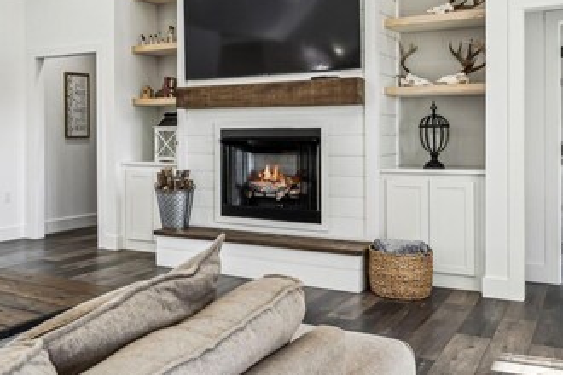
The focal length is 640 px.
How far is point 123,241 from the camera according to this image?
20.9 ft

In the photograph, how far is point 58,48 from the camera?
21.4 feet

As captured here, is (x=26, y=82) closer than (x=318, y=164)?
No

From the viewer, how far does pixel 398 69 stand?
5.53 m

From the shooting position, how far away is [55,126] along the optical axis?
7.35 metres

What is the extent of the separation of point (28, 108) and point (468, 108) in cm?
452

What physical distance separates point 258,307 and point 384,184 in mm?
3851

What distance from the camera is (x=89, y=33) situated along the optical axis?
630 cm

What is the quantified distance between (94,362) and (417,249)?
154 inches

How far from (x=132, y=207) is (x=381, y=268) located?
2699 millimetres

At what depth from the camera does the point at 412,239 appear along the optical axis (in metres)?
5.10

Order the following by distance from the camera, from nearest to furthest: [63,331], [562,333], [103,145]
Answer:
[63,331]
[562,333]
[103,145]

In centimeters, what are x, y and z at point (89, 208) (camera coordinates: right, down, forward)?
(-245, 28, 794)

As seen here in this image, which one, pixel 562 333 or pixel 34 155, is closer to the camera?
pixel 562 333

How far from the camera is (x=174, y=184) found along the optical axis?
18.4ft

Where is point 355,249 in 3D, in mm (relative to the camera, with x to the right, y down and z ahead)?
(528, 448, 4894)

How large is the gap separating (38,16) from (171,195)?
2.80m

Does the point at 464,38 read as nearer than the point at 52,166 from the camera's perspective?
Yes

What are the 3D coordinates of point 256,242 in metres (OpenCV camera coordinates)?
(-0.21, 0.44, 5.18)

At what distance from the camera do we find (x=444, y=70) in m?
5.47

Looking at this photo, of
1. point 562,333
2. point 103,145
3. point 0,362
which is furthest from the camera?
point 103,145

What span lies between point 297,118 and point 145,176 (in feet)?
5.88

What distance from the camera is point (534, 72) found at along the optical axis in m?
5.03
